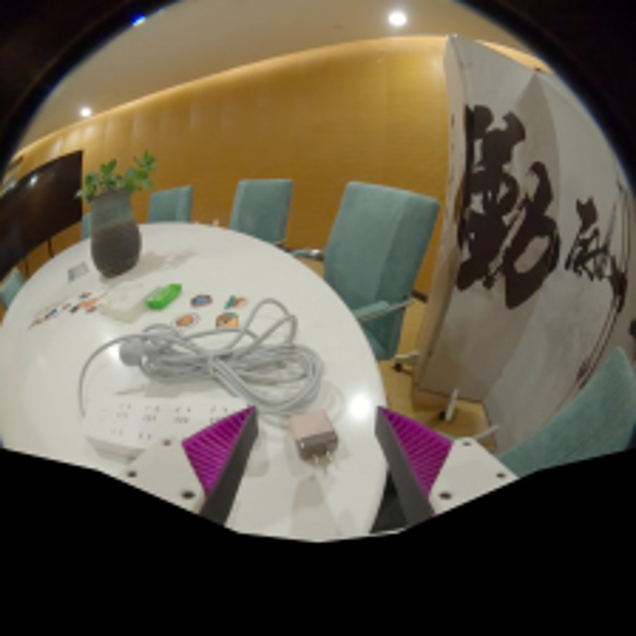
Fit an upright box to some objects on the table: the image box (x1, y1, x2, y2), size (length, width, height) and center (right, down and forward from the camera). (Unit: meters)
beige power adapter: [290, 412, 338, 460]; [0.040, 0.039, 0.032]; [-0.005, 0.120, 0.232] m
gray coiled cable: [80, 298, 324, 415]; [0.396, 0.186, 0.067]; [-0.202, 0.079, 0.245] m

